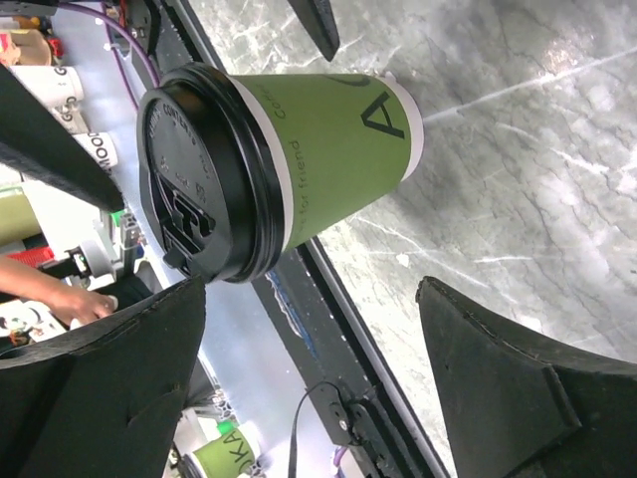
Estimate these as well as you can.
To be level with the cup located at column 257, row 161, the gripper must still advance 2.0 cm.
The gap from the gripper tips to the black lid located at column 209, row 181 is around 5.3 cm.
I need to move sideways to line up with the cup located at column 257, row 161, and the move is 1.7 cm left.
